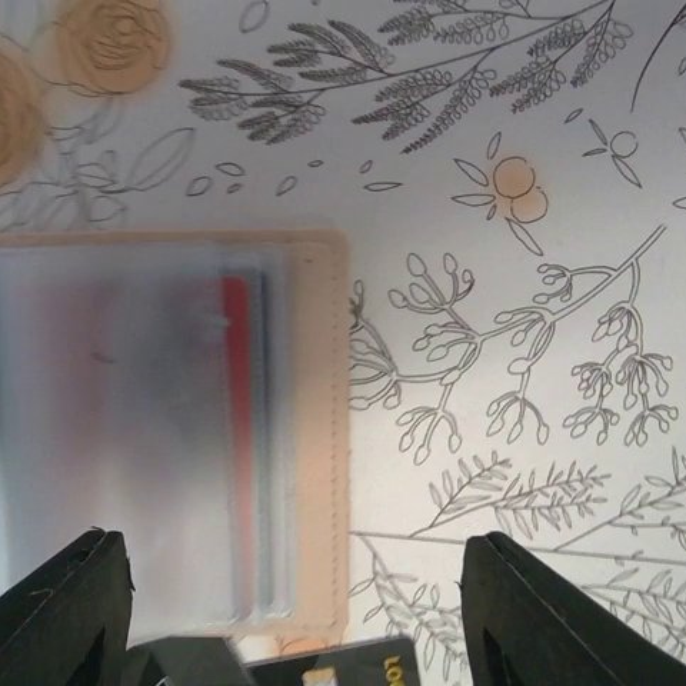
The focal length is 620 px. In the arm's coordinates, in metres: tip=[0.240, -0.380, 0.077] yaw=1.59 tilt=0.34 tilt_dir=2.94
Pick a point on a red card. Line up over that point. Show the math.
Red card: pixel (236, 415)
Going straight down, the gripper lands at: (280, 447)
Offset right in the image ≈ -0.011 m
Offset up in the image ≈ 0.009 m
Image right, in the arm's axes = (cos(yaw), sin(yaw)) = (cos(1.59), sin(1.59)) = (-0.019, 1.000)
Image up, in the arm's axes = (-sin(yaw), cos(yaw)) = (-1.000, -0.019)
Move = offset right × image right + offset up × image up = -0.011 × (-0.019, 1.000) + 0.009 × (-1.000, -0.019) = (-0.009, -0.011) m
New position = tip + move = (0.240, -0.380) + (-0.009, -0.011) = (0.231, -0.391) m
Distance to move = √((-0.009)² + (-0.011)²) = 0.014 m
Lined up before moving (within 0.02 m)? 0.014 < 0.02, so yes
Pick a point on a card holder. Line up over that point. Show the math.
Card holder: pixel (22, 429)
Going straight down, the gripper lands at: (280, 447)
Offset right in the image ≈ -0.066 m
Offset up in the image ≈ 0.006 m
Image right, in the arm's axes = (cos(yaw), sin(yaw)) = (cos(1.59), sin(1.59)) = (-0.019, 1.000)
Image up, in the arm's axes = (-sin(yaw), cos(yaw)) = (-1.000, -0.019)
Move = offset right × image right + offset up × image up = -0.066 × (-0.019, 1.000) + 0.006 × (-1.000, -0.019) = (-0.005, -0.066) m
New position = tip + move = (0.240, -0.380) + (-0.005, -0.066) = (0.235, -0.446) m
Distance to move = √((-0.005)² + (-0.066)²) = 0.066 m
Lined up before moving (within 0.02 m)? 0.066 ≥ 0.02, so no
